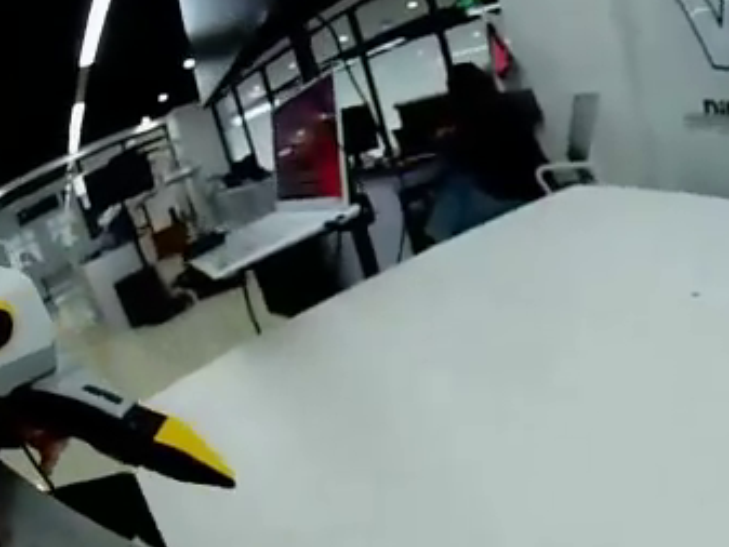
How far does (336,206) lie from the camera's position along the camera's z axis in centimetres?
77.1

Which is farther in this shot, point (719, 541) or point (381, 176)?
point (381, 176)

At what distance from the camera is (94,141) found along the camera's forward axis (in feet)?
16.096

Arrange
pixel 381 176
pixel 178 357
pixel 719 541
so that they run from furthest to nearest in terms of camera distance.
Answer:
1. pixel 178 357
2. pixel 381 176
3. pixel 719 541

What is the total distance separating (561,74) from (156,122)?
4929 mm

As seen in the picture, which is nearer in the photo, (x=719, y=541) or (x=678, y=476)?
(x=719, y=541)

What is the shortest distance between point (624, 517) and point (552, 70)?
8.592ft

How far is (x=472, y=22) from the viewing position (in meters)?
3.259

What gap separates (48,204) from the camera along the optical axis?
451.7cm

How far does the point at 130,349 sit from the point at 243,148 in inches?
130.37

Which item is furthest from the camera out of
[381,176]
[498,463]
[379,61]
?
[379,61]

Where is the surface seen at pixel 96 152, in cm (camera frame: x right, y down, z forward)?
(-334.2, -167.2, 495.5)

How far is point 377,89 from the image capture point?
4.200 metres

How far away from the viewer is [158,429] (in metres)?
0.209

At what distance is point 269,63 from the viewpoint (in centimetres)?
505.2

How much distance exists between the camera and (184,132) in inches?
213.74

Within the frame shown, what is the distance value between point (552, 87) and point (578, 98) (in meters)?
0.252

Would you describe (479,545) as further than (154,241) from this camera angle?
No

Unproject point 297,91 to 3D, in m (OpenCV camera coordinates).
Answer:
(-0.130, -0.361, 0.846)

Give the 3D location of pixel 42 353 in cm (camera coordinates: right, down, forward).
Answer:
(-17.2, 3.4, 19.7)

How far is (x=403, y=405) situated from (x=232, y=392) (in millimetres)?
219

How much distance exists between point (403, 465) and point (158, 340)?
3.172 metres

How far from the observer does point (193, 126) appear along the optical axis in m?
5.474
